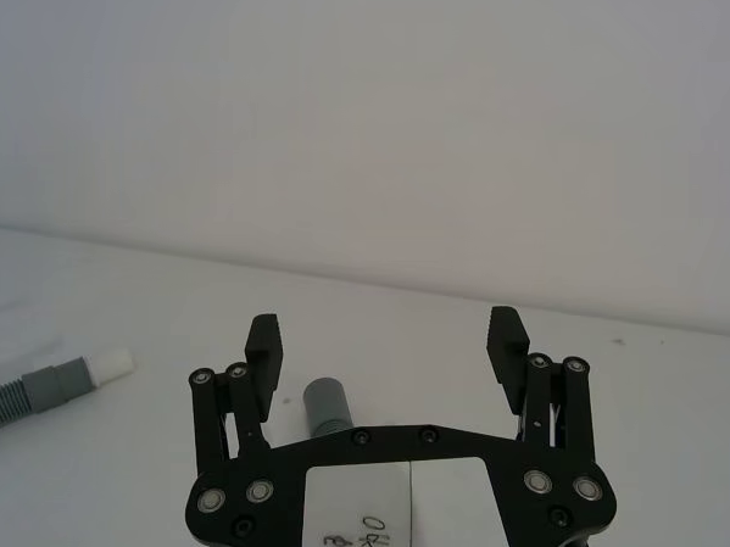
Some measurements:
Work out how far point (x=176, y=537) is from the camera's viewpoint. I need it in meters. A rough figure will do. 0.26 meters
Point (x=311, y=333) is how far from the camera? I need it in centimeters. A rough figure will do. 41 centimeters
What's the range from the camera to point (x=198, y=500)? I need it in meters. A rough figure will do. 0.11 meters
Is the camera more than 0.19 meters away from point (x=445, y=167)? yes
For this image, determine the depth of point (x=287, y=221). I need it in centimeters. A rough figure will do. 49 centimeters
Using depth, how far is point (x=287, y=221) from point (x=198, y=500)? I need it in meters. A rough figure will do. 0.40 meters
